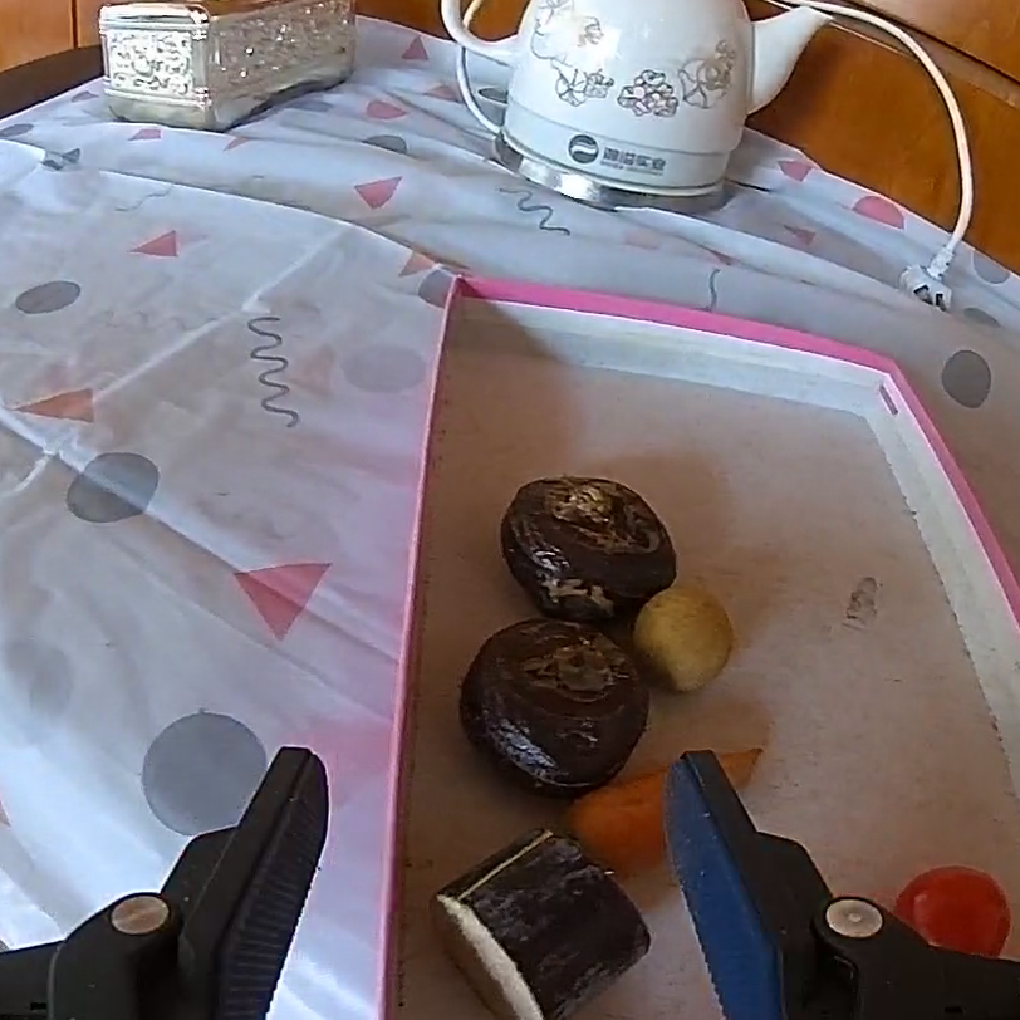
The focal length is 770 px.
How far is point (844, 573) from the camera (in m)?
0.24
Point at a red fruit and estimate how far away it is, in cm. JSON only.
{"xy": [951, 910], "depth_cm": 14.3}
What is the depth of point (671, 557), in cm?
20.6
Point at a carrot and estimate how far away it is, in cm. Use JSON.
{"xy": [642, 803], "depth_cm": 15.4}
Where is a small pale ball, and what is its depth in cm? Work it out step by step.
Location: (683, 637)
Edges: (651, 599), (718, 675)
Size in the image = sqrt((718 - 651)^2 + (675 - 599)^2) = 101 px
True size: about 2.6 cm
Depth = focal length * true size / size in the image = 770 * 2.6 / 101 = 19.8 cm
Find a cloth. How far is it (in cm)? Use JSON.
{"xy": [59, 391], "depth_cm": 24.3}
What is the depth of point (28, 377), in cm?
24.6
